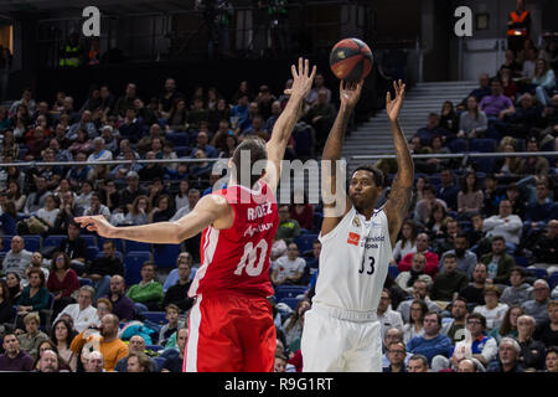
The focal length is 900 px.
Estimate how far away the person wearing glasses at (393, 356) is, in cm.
875.8
